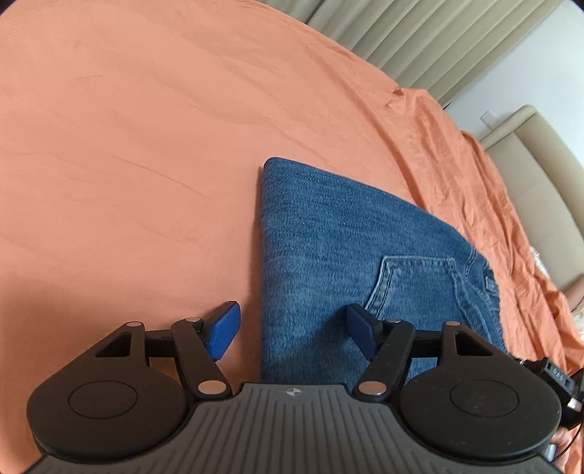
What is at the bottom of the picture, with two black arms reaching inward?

Gripper

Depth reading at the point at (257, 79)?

28.9 centimeters

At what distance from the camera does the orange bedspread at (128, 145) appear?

14.9 centimeters

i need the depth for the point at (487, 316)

21.9 centimeters

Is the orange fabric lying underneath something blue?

Yes, a blue piece of clothing is lying on top of it.

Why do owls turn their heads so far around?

Their eyes can barely move in their sockets, so they turn their heads to look around.

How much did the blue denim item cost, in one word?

Unknown

